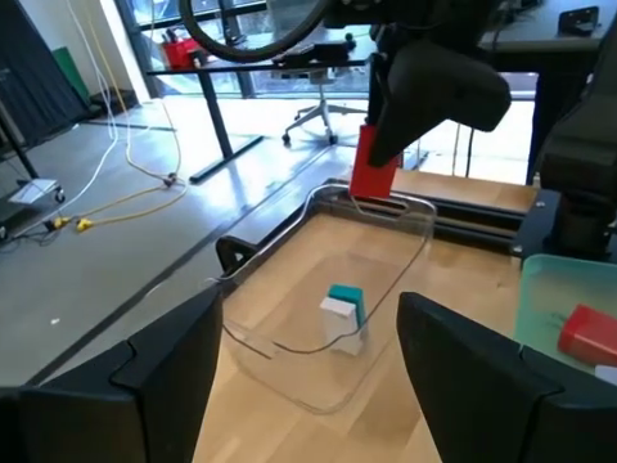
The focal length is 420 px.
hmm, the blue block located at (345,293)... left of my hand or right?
right
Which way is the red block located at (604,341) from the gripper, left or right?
right
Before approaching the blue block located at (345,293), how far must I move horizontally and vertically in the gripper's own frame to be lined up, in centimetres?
6.8 to the right, 15.2 down
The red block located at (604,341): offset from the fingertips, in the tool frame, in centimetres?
29.1 to the right, 16.1 down, 22.1 forward
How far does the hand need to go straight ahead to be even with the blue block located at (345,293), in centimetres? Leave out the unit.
29.5
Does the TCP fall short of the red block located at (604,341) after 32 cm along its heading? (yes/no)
No
